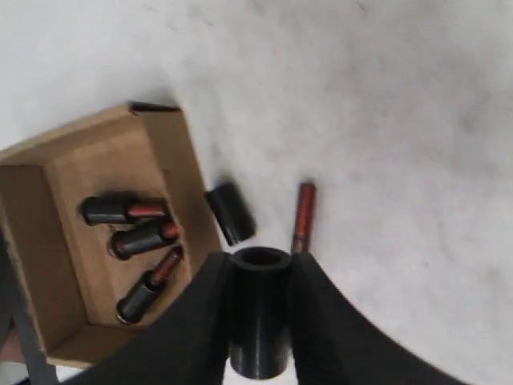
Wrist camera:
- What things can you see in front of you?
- An open cardboard box, black cylinders, reddish rods, dark gripper fingers, a pale surface
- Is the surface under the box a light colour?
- Yes, the surface is a light grey.
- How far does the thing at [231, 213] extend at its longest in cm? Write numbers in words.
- Three centimetres
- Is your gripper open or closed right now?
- Closed on a black cylinder
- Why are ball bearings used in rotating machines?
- They reduce friction between moving parts by letting them roll instead of slide.
